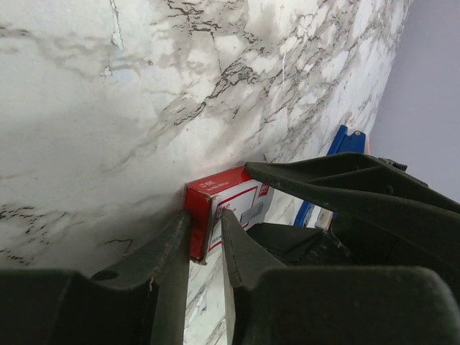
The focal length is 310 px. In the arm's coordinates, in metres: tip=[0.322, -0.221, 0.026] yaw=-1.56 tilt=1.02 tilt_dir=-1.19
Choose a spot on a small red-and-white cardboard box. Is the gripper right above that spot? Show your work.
Small red-and-white cardboard box: pixel (228, 190)
Where the gripper would land: (206, 215)
Gap right in the picture ≈ 0.016 m
Gap up in the picture ≈ 0.006 m
Picture right, in the arm's axes = (cos(yaw), sin(yaw)) = (cos(-1.56), sin(-1.56)) = (0.011, -1.000)
Picture up, in the arm's axes = (-sin(yaw), cos(yaw)) = (1.000, 0.011)
Move = gap right * picture right + gap up * picture up = 0.016 * (0.011, -1.000) + 0.006 * (1.000, 0.011) = (0.006, -0.016) m
Target = tip + move = (0.322, -0.221) + (0.006, -0.016) = (0.328, -0.237) m
Length of the move = sqrt(0.006^2 + (-0.016)^2) = 0.017 m
Lined up (within 0.02 m)? 0.017 < 0.02, so yes
